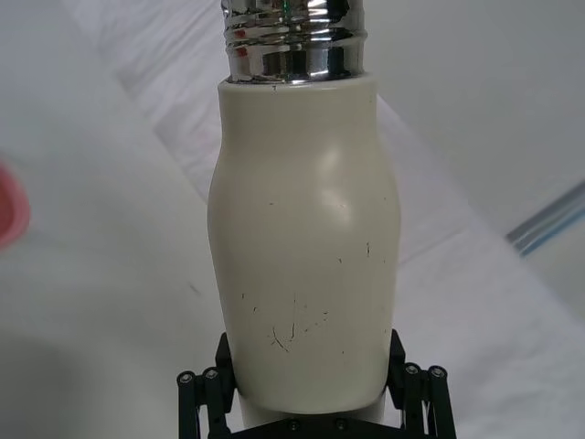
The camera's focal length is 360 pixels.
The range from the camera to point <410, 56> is 70 cm.
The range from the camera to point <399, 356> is 15 cm.
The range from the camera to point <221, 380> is 15 cm.
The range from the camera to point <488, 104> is 69 cm.
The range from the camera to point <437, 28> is 68 cm.
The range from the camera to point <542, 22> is 64 cm.
